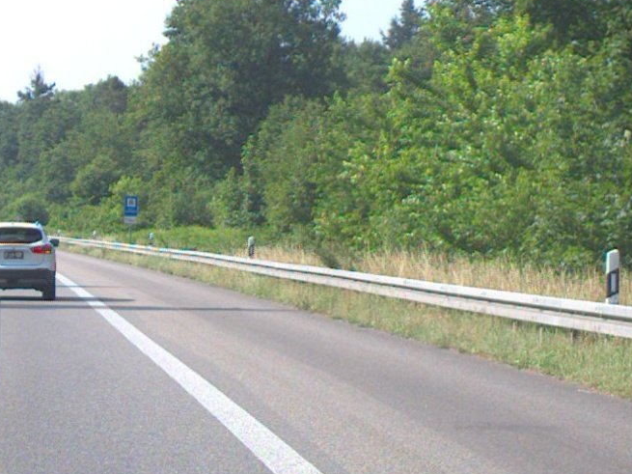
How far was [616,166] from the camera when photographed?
5341cm

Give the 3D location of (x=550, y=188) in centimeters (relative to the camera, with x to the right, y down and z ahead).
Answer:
(421, -87, 6003)

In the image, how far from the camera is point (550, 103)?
215ft

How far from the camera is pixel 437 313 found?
47.5m

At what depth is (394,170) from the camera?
2806 inches

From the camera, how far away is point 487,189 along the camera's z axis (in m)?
70.2

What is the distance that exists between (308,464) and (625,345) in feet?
39.2

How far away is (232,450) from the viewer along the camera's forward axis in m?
22.9

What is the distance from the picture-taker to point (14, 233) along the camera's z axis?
66.4 metres

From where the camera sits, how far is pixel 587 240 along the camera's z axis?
5298 cm

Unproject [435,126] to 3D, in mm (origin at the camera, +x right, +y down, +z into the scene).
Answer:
(2663, -2426, 74138)

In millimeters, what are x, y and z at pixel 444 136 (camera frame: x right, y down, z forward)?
(2791, -2179, 72643)

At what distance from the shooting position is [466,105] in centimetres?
7388
